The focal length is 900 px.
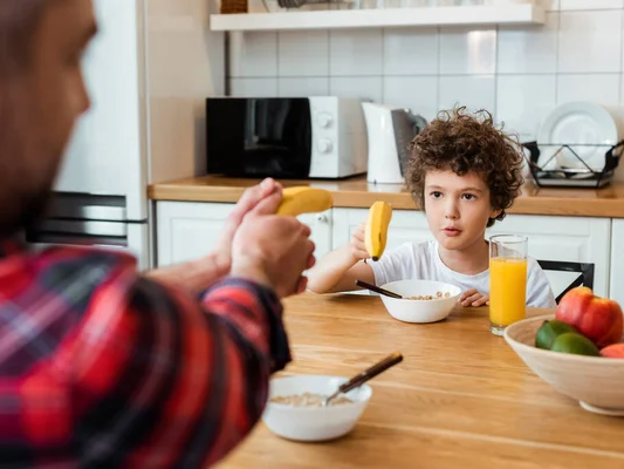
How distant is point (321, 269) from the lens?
72.7 inches

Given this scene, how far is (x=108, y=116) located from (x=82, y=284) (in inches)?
102

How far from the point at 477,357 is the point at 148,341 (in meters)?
0.93

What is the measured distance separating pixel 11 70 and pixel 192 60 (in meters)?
2.89

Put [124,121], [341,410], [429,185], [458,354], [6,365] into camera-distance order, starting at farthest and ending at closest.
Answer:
[124,121] → [429,185] → [458,354] → [341,410] → [6,365]

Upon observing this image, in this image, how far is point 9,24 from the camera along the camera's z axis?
1.72ft

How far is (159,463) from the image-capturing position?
0.57 metres

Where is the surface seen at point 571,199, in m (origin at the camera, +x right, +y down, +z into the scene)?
(0.75, -0.10, 2.60)

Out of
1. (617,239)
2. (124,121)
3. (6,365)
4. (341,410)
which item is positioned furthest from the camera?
(124,121)

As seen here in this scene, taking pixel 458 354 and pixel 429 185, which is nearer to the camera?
pixel 458 354

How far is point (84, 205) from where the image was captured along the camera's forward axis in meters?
3.13

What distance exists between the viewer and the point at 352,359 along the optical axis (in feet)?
4.52

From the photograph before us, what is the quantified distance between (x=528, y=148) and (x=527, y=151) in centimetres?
17

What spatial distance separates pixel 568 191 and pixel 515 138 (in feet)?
1.56

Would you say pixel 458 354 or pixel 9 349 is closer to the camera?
pixel 9 349

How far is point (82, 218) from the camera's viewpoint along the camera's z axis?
313cm

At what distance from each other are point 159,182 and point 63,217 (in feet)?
1.20

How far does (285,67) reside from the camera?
3.57 metres

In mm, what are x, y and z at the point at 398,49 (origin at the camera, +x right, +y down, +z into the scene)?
(327, -696, 3406)

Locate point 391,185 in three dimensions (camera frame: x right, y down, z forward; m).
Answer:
(0.27, -0.16, 3.03)

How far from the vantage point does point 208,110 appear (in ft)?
11.0

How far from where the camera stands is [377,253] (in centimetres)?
159

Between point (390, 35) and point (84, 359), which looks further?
point (390, 35)
